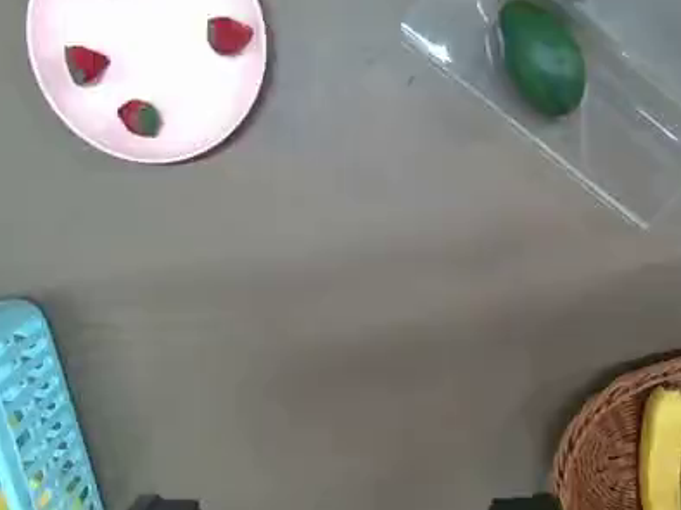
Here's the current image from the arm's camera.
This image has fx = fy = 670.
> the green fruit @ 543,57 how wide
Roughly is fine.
2 inches
